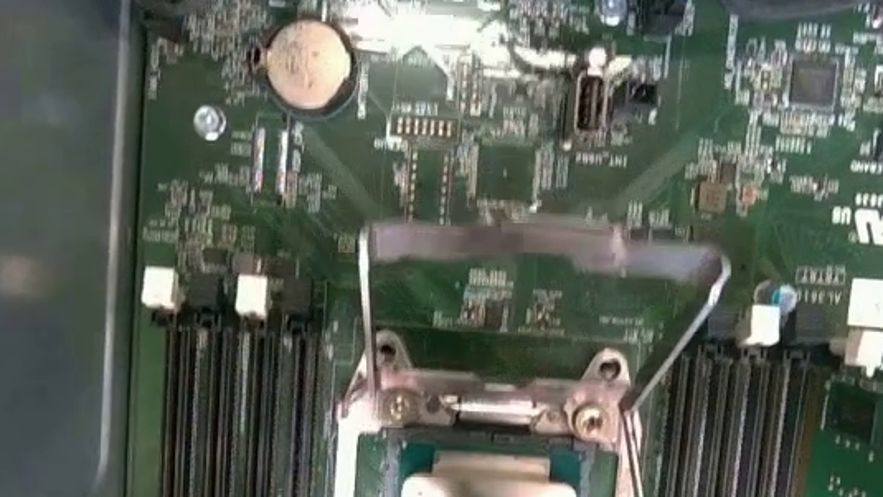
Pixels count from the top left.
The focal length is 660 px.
Operator: To place the board at pixel [753, 160] at the motherboard at pixel [357, 89], which direction across the image would it travel, left or right?
Robot: left
Operator: To get to the motherboard at pixel [357, 89], must the chip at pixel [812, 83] move right or left in the picture?
Robot: left
Operator: Is the chip narrow enough to fit between fingers with a 0.03 m opening?
Robot: Yes.
Operator: Judging by the image, which way, down or up, should the chip go to reach the board at pixel [753, 160]?
Robot: down
